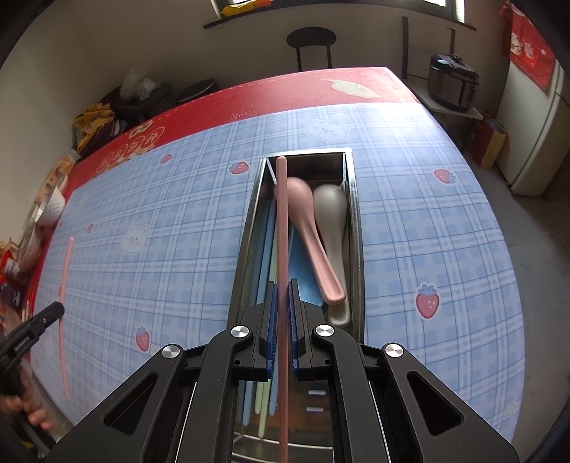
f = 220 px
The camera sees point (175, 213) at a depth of 276 millimeters.
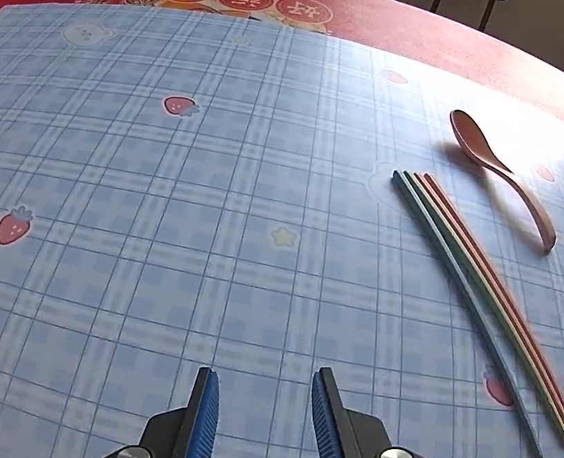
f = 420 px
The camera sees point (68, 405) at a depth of 177 millimeters.
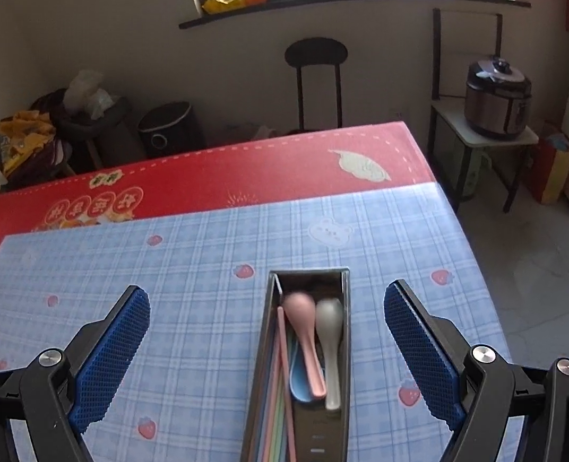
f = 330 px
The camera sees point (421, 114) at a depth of 1376 millimeters.
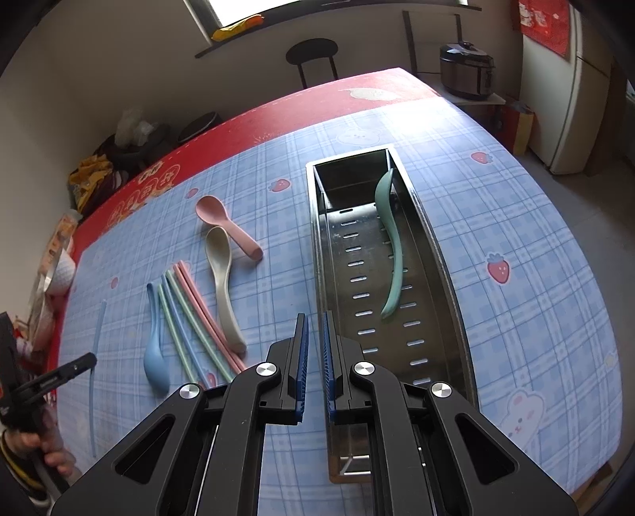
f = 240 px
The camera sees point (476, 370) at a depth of 146 millimeters.
